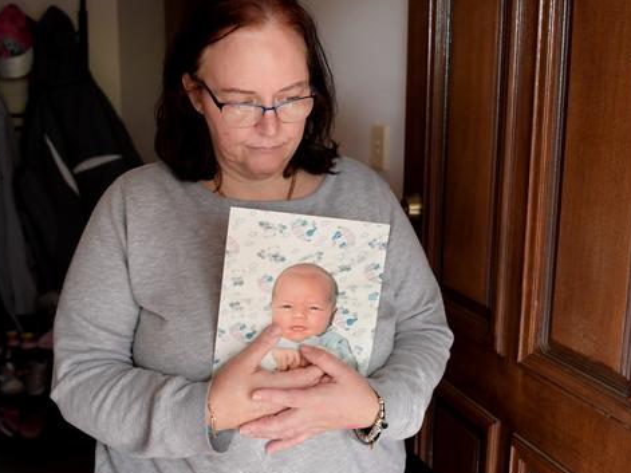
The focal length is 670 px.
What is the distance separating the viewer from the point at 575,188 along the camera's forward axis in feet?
3.00

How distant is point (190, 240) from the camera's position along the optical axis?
90 centimetres

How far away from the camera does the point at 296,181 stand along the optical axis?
99cm

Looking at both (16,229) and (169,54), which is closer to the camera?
(169,54)

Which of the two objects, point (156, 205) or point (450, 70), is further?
point (450, 70)

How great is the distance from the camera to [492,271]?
3.70ft

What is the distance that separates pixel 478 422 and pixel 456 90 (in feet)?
1.94

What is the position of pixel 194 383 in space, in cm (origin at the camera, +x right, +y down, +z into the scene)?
(-14, 18, 80)

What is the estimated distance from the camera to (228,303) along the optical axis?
78 cm

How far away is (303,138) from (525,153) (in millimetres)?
334

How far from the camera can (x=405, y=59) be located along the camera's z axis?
1.40 meters

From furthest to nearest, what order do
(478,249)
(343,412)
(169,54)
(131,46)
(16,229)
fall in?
1. (131,46)
2. (16,229)
3. (478,249)
4. (169,54)
5. (343,412)

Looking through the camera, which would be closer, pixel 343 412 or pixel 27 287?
pixel 343 412

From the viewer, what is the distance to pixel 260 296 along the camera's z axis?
30.4 inches

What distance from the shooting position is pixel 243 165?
899 mm

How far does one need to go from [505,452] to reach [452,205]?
0.44m

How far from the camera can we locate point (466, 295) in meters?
1.21

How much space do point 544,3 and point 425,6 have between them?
0.35 metres

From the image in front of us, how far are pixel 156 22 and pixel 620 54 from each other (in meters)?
2.50

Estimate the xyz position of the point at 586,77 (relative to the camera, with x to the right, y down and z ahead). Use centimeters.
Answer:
(36, -21, 88)

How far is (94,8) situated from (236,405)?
2384mm

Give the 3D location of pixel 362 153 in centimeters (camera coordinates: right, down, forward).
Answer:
(11, -20, 159)

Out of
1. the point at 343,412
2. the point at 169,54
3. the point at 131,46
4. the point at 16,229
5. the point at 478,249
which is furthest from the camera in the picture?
the point at 131,46
